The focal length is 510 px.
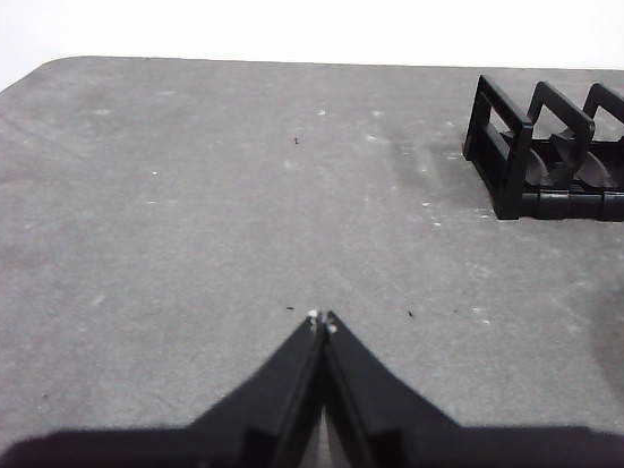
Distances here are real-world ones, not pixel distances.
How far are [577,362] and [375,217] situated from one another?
0.17 metres

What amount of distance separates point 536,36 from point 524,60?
35mm

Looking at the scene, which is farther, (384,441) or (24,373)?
(24,373)

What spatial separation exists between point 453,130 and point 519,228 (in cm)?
18.9

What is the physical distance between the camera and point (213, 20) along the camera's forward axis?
719 millimetres

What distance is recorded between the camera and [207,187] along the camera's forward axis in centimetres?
42.9

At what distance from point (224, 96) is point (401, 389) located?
0.57 m

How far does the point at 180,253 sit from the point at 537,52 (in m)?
0.64

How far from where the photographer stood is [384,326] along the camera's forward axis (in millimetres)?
301

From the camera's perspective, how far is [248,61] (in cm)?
73.7

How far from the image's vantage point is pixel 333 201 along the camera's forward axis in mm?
418

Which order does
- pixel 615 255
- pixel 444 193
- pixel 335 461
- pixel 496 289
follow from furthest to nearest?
pixel 444 193, pixel 615 255, pixel 496 289, pixel 335 461

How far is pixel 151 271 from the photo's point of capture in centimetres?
33.6

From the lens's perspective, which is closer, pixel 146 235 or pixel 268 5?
pixel 146 235

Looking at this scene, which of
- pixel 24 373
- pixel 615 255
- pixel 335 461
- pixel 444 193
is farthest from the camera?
pixel 444 193

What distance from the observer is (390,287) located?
0.33 meters

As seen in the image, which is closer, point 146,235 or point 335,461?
point 335,461

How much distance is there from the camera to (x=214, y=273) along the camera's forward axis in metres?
0.34

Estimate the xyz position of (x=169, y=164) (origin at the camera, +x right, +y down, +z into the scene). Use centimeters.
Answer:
(-12.7, -6.2, 46.1)

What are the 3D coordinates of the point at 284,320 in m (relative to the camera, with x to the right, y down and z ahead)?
(-0.016, 0.051, 0.303)

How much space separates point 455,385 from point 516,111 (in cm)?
22.2

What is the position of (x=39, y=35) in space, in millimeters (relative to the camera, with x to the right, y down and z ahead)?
(-379, -276, 720)

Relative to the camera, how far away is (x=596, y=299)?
0.33m
